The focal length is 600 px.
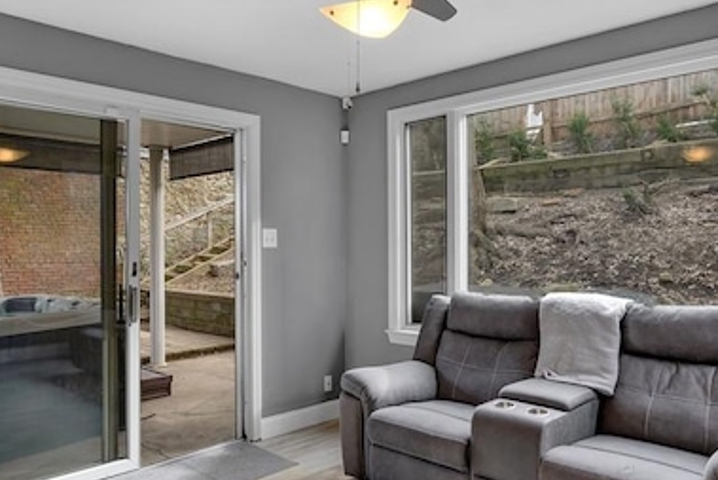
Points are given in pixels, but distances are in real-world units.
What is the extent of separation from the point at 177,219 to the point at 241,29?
694 cm

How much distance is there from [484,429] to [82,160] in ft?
8.31

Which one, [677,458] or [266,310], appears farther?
[266,310]

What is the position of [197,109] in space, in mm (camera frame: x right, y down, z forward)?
(-1025, -825, 3723)

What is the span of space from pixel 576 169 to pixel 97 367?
3.08m

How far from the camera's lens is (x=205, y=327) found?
27.6 feet

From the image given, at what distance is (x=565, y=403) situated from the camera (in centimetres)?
277

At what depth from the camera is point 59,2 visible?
110 inches

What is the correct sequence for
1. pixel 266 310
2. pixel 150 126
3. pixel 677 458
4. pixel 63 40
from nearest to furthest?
pixel 677 458 → pixel 63 40 → pixel 266 310 → pixel 150 126

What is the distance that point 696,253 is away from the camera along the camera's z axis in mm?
3300

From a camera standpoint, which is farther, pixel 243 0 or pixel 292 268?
pixel 292 268

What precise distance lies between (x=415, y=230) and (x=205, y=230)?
5.97 meters

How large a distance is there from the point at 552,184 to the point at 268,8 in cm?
207

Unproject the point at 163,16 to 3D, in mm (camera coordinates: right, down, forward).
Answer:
(-996, -1133, 2983)

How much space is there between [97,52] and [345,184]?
2071mm

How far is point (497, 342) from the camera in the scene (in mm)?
3484

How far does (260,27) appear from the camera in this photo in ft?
10.4

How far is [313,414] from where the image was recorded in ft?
14.5

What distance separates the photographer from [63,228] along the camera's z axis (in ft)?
10.4

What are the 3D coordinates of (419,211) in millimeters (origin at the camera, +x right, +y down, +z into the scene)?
(431, -205, 4391)

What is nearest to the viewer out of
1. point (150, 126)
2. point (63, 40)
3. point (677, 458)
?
point (677, 458)

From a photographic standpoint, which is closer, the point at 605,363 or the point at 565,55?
the point at 605,363

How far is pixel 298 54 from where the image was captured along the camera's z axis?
143 inches
